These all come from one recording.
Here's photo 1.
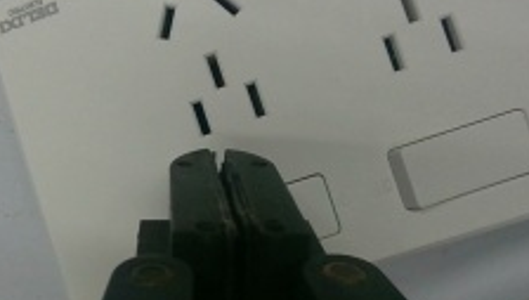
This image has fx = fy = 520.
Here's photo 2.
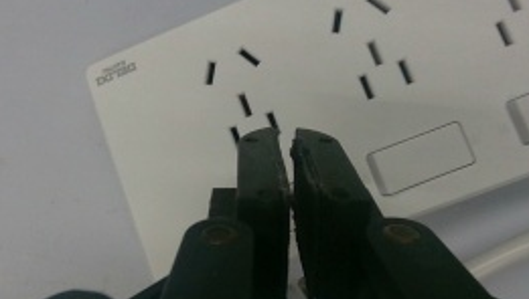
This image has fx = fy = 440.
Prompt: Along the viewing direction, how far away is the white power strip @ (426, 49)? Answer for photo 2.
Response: 0.136 metres

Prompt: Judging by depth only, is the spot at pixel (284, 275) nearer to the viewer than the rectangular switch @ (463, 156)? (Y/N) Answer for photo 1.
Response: Y

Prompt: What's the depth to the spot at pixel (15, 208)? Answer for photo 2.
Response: 0.175 metres

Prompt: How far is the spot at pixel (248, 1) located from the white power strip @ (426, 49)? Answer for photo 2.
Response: 0.058 metres

